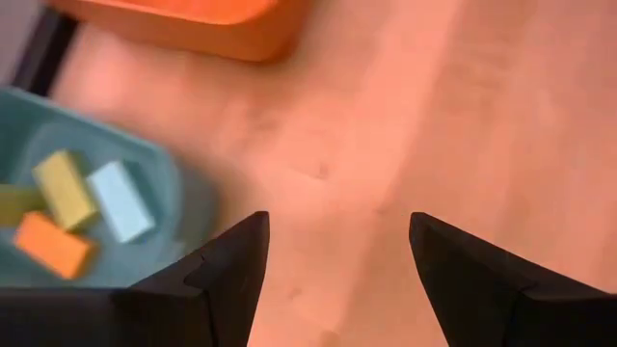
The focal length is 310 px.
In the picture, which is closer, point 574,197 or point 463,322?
point 463,322

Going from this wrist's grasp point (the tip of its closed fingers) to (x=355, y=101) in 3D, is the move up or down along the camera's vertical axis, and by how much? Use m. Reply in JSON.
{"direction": "up", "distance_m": 0.075}

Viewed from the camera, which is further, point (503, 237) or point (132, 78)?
point (132, 78)

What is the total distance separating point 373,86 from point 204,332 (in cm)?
20.9

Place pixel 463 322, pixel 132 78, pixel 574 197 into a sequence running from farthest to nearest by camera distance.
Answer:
pixel 132 78 > pixel 574 197 > pixel 463 322

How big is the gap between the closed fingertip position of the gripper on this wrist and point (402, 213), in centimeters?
12.5

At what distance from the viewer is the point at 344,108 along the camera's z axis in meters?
0.23

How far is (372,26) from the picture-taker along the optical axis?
23.6 centimetres

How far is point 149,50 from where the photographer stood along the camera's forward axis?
0.26 meters

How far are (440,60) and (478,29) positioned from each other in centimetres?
3.5

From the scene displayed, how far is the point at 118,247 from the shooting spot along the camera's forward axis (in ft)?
0.81

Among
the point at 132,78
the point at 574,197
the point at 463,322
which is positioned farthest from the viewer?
the point at 132,78

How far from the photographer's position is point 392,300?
0.22 m

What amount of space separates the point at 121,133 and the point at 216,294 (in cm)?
17.7

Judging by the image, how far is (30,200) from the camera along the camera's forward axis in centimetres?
24.3

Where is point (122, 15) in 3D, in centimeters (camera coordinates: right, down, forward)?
(-12.1, -10.3, 19.9)

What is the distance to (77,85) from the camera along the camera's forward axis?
26.7cm

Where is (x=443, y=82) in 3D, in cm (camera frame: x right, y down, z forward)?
(9.6, -6.8, 22.6)

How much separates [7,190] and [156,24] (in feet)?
0.56

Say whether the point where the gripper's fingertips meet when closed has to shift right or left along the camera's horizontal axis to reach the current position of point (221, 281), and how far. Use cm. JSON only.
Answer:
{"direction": "left", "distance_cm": 2.9}

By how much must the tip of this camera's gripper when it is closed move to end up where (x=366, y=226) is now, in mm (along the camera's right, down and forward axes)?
(30, 17, 115)

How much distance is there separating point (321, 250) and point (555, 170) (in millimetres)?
171

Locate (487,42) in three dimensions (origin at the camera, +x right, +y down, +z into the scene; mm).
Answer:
(128, -97, 224)

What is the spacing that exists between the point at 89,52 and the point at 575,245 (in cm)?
40.4

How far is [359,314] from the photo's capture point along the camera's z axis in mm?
220

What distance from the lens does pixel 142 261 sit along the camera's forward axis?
243 mm
